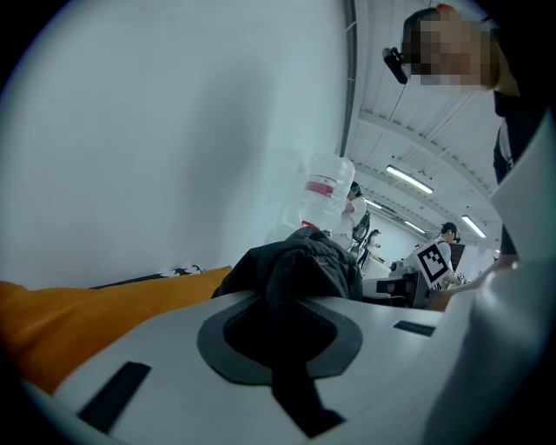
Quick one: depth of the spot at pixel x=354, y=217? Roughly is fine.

The camera is 58 in from the spot at pixel x=354, y=217.

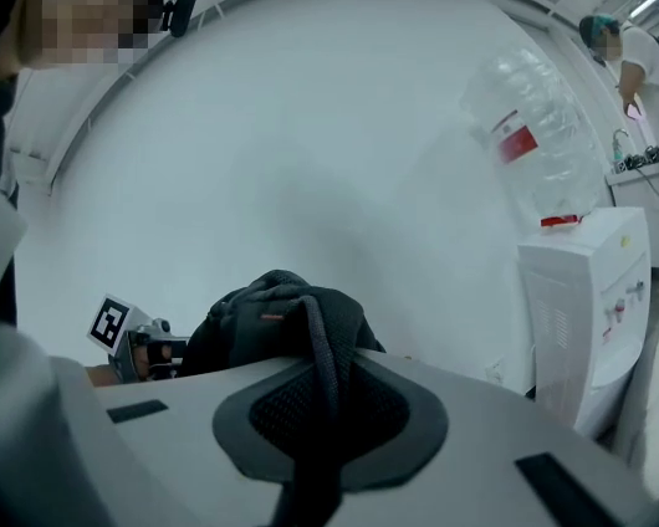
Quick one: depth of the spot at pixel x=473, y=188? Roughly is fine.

The camera is 19 in from the spot at pixel x=473, y=188.

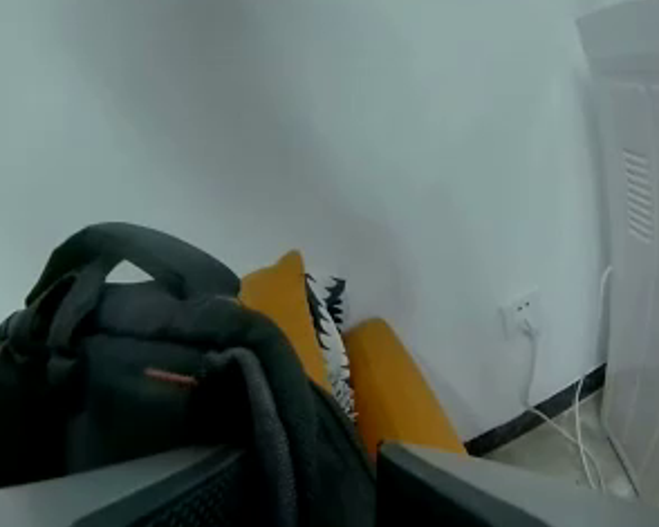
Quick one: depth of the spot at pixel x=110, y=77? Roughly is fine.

The camera is 14 in from the spot at pixel x=110, y=77.

